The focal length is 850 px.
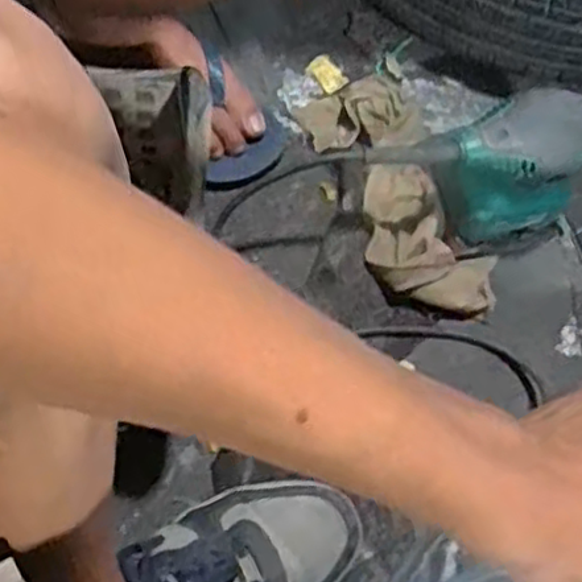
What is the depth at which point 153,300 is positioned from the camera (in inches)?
8.36

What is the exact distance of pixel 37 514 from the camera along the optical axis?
0.396m

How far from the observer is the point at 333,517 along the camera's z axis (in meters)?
0.595

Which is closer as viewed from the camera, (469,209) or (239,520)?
(239,520)

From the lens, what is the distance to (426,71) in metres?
0.811

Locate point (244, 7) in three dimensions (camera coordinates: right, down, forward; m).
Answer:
(-0.046, -0.280, 0.826)

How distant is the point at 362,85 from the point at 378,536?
15.10 inches

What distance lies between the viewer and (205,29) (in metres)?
0.832

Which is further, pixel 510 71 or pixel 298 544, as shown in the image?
pixel 510 71

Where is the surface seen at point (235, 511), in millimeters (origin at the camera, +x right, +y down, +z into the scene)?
(-40, 158, 610)

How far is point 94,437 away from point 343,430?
19.9 cm

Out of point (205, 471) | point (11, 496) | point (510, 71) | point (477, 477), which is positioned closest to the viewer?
point (477, 477)

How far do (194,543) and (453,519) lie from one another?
366 millimetres

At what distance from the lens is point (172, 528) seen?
1.977 ft

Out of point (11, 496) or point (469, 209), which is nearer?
point (11, 496)

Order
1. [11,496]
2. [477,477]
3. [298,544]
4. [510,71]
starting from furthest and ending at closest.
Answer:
[510,71] → [298,544] → [11,496] → [477,477]

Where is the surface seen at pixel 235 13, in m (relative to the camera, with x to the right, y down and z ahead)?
(-0.055, -0.275, 0.830)

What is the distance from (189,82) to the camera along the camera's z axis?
60.0 centimetres

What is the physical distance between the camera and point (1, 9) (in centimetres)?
27.4

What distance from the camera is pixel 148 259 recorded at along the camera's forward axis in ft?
0.701

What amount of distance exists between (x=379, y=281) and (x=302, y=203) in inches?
4.21

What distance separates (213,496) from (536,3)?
46.4 cm
